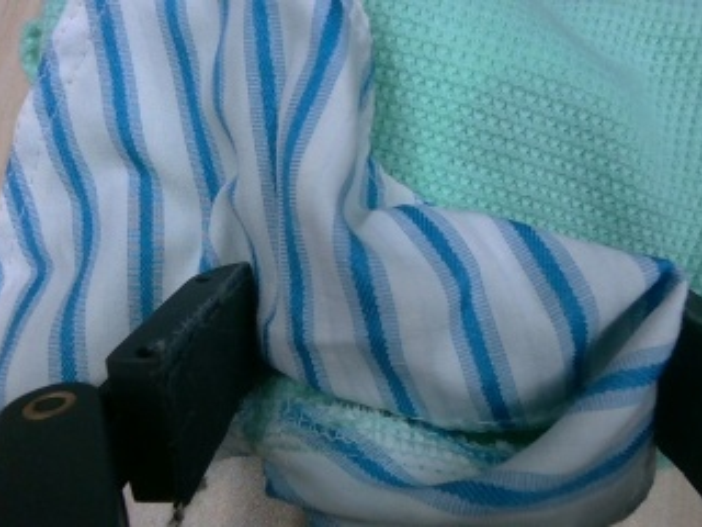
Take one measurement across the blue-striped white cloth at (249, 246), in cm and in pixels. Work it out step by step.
Actual span: about 12.1 cm
Endpoints: (1, 200), (676, 325)
Apparent span = sqrt((676 - 1)^2 + (325 - 200)^2) = 686 px
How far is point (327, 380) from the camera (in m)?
0.079
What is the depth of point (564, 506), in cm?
7.3
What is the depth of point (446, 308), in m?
0.073
